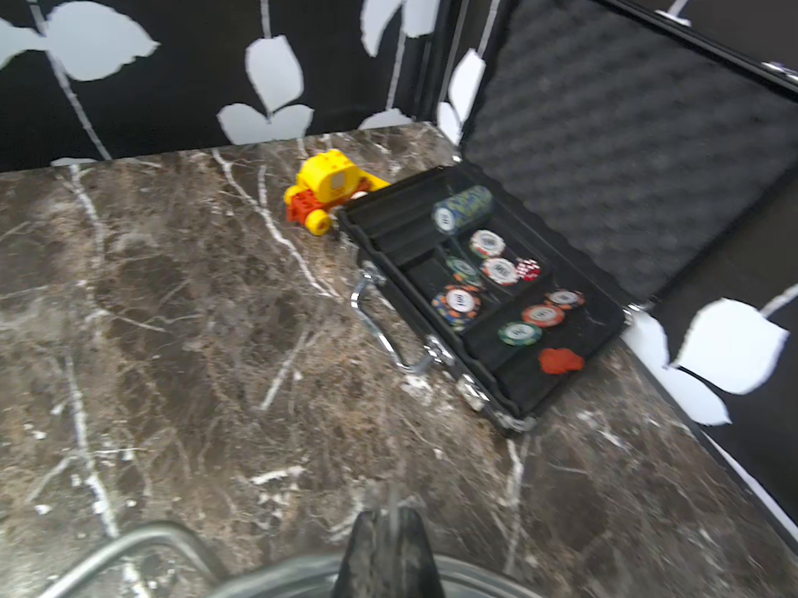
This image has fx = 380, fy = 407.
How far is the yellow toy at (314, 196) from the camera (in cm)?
42.8
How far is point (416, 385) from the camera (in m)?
0.363
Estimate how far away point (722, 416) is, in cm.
38.9
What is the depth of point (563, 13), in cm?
36.6
